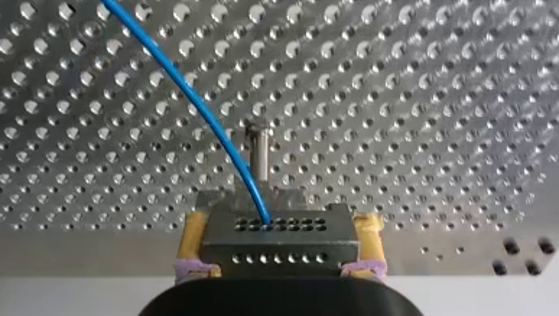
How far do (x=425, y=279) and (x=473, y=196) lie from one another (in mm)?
111

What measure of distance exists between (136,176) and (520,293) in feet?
1.241

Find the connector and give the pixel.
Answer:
(275, 244)

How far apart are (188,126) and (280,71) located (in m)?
0.073

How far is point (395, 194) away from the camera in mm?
335

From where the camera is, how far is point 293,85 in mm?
272

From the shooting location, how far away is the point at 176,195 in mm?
328

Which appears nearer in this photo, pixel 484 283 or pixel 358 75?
pixel 358 75

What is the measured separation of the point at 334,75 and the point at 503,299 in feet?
1.032

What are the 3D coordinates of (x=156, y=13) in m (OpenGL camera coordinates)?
(-0.067, 0.078, -0.238)

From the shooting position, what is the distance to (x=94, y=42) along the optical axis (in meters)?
0.250

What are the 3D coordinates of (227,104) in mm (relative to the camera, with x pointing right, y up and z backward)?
(-34, 34, -281)

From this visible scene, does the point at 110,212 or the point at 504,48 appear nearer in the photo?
the point at 504,48

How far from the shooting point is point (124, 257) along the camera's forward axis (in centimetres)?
37.7

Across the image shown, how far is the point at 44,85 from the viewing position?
26.7 centimetres

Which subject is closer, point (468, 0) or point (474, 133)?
point (468, 0)

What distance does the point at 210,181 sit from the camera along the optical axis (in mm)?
317

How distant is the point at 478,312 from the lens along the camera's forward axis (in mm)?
446
